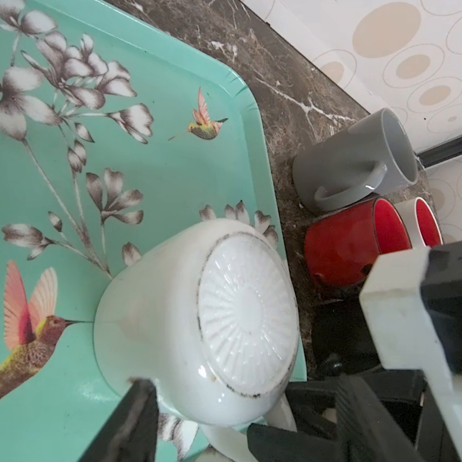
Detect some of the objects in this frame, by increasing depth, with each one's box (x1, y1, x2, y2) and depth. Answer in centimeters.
- red mug: [305, 198, 412, 288]; 35.3 cm
- gray mug: [292, 108, 418, 213]; 35.4 cm

